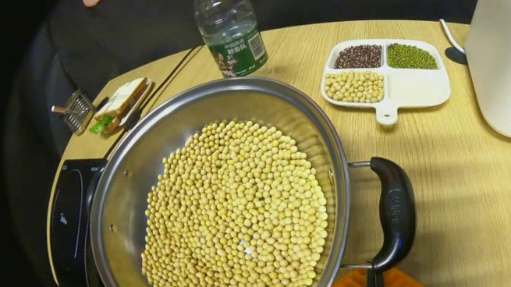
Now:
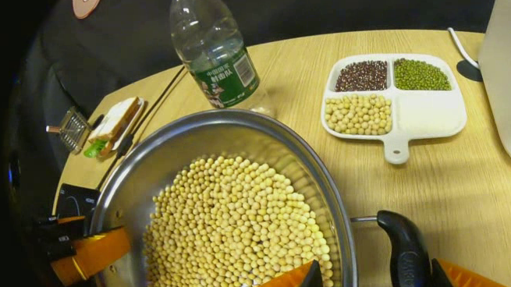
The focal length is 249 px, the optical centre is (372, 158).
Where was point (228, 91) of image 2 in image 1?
[241, 63]
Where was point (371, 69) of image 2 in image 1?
[367, 52]
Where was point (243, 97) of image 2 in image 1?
[253, 68]
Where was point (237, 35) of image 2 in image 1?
[252, 16]
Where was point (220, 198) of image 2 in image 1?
[228, 159]
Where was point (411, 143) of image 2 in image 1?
[400, 110]
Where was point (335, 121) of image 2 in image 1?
[333, 91]
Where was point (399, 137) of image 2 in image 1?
[390, 105]
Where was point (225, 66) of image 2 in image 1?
[241, 41]
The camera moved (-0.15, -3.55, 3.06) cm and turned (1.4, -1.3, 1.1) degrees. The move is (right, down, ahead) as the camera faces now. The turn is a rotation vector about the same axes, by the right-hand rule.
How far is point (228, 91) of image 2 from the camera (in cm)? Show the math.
Same point in image 1: (241, 63)
Lens distortion: too large to triangulate
Estimated depth ≈ 20.5 cm
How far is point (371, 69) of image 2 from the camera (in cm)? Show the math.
Same point in image 1: (367, 52)
Lens distortion: too large to triangulate
Estimated depth ≈ 30.7 cm
